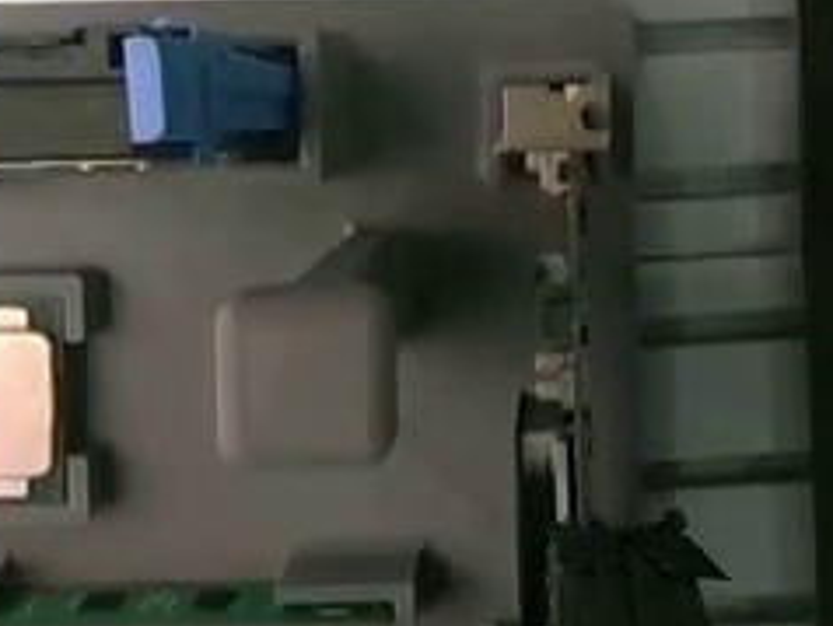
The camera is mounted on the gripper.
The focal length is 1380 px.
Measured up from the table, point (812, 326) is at 0 inches.
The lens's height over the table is 14 inches.
